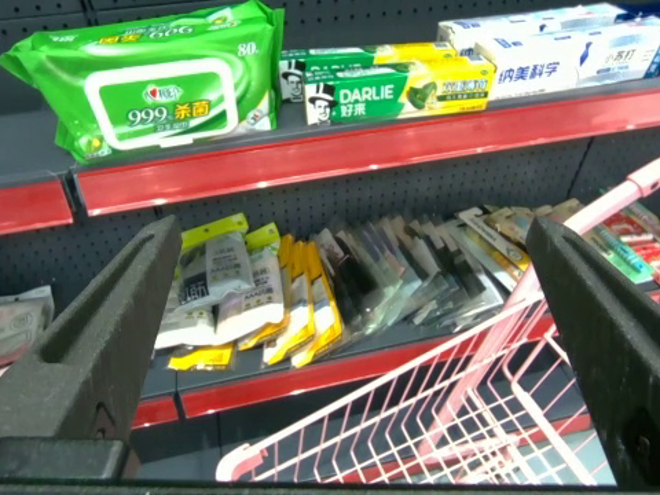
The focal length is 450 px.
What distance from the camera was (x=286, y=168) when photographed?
42.2cm

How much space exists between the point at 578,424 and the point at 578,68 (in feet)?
3.315

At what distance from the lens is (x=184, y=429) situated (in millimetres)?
980

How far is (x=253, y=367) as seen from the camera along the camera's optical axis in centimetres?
71.5

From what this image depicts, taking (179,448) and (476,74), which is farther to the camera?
(179,448)

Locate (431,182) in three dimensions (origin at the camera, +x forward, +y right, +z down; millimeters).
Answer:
(888, 201, -128)

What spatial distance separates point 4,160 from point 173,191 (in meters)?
0.166

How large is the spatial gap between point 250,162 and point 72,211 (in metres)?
0.170

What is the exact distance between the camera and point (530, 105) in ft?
1.511

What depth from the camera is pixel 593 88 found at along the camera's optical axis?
1.582 feet

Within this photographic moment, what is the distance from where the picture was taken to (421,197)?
908 millimetres

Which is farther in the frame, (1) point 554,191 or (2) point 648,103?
(1) point 554,191

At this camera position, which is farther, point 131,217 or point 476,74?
point 131,217

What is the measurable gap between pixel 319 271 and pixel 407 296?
156 millimetres

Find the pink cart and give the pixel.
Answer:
(455, 398)

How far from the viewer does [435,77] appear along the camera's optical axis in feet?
1.380

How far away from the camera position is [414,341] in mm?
738

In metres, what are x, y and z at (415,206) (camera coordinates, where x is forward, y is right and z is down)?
(0.920, 0.178, -0.082)
